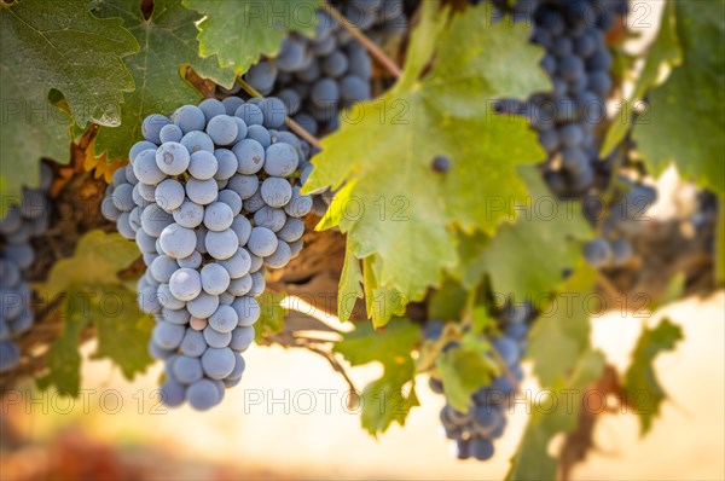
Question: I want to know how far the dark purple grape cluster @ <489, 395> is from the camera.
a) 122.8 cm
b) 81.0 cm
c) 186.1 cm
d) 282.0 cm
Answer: b

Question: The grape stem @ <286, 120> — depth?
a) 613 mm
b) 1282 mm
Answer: a

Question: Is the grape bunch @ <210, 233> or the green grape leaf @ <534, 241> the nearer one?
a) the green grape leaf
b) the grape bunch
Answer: b

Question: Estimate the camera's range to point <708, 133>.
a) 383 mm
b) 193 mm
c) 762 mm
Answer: c

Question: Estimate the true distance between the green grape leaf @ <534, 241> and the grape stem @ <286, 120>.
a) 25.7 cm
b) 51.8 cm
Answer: a

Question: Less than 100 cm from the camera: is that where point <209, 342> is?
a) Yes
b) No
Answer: a

